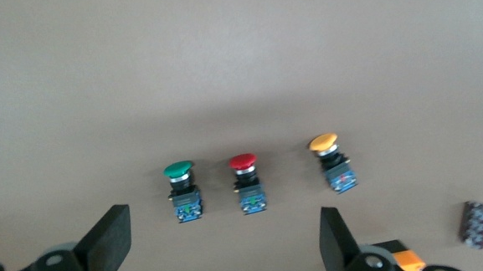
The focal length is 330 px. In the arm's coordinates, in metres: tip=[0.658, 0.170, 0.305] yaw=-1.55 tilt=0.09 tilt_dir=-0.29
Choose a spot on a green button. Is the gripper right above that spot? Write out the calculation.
Green button: pixel (176, 171)
Spot straight below the gripper: (234, 132)
Offset right in the picture ≈ -0.080 m
Offset up in the picture ≈ -0.047 m
Picture right, in the arm's axes = (cos(yaw), sin(yaw)) = (cos(-1.55), sin(-1.55)) = (0.021, -1.000)
Picture up, in the arm's axes = (-sin(yaw), cos(yaw)) = (1.000, 0.021)
Move = offset right × picture right + offset up × picture up = -0.080 × (0.021, -1.000) + (-0.047) × (1.000, 0.021) = (-0.049, 0.079) m
New position = tip + move = (0.658, 0.170) + (-0.049, 0.079) = (0.609, 0.249) m
Length of the move = √((-0.049)² + 0.079²) = 0.093 m
Lined up (within 0.02 m)? 0.093 ≥ 0.02, so no
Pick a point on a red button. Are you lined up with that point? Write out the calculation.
Red button: pixel (244, 161)
Spot straight below the gripper: (234, 132)
Offset right in the picture ≈ 0.013 m
Offset up in the picture ≈ -0.036 m
Picture right, in the arm's axes = (cos(yaw), sin(yaw)) = (cos(-1.55), sin(-1.55)) = (0.021, -1.000)
Picture up, in the arm's axes = (-sin(yaw), cos(yaw)) = (1.000, 0.021)
Move = offset right × picture right + offset up × picture up = 0.013 × (0.021, -1.000) + (-0.036) × (1.000, 0.021) = (-0.036, -0.014) m
New position = tip + move = (0.658, 0.170) + (-0.036, -0.014) = (0.622, 0.156) m
Length of the move = √((-0.036)² + (-0.014)²) = 0.039 m
Lined up (within 0.02 m)? 0.039 ≥ 0.02, so no
